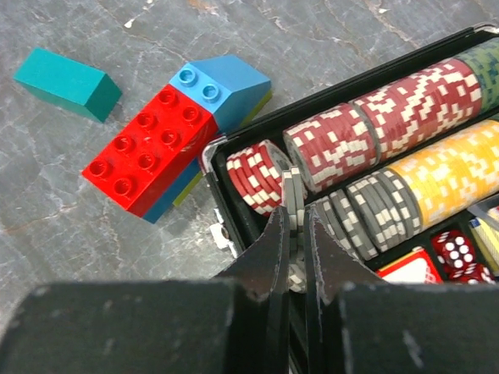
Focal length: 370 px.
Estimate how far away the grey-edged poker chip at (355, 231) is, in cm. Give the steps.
Real size ≈ 3.7 cm
Edges: (334, 192), (370, 258)
Size in pixels = √((370 − 334)² + (258 − 192)²) = 75 px
Distance = focal length × real size / size in pixels = 370 × 3.7 / 75 = 18.3 cm
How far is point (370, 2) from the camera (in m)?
0.28
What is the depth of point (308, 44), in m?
0.26
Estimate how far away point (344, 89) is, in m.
0.21
